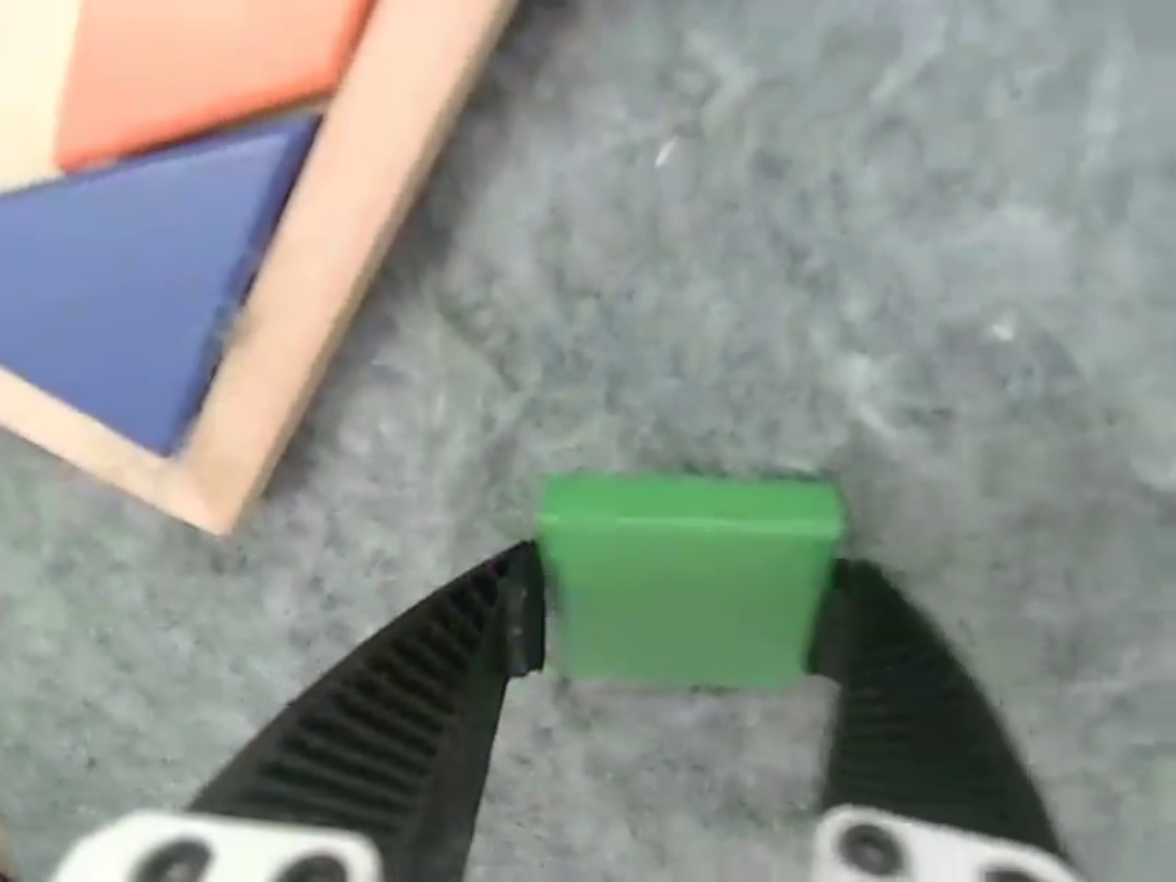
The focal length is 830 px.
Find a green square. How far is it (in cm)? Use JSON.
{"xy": [688, 579], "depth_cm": 12.0}
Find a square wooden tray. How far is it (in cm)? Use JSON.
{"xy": [423, 54], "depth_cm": 9.0}
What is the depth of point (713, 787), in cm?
15.3
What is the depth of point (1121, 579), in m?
0.12
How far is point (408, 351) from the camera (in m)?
0.11
